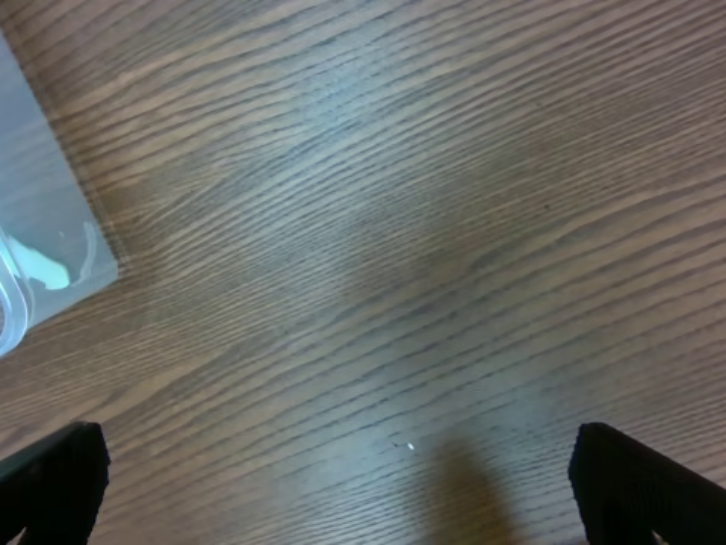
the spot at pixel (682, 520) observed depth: 0.068m
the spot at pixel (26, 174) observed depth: 0.222m
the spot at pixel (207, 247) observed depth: 0.275m
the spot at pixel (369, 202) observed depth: 0.265m
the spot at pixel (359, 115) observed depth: 0.257m
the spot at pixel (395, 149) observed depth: 0.259m
